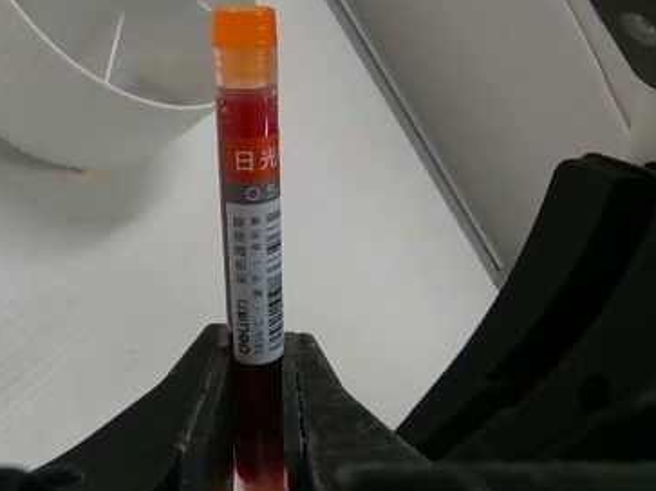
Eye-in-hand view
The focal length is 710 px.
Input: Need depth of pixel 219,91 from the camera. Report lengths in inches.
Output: 4.4
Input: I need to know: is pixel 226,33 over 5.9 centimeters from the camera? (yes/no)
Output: yes
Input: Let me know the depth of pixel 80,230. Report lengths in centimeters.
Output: 36.0
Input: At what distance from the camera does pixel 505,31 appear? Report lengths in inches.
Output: 24.1
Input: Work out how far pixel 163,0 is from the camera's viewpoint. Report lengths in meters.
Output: 0.303
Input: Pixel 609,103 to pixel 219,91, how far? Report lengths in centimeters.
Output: 55.8
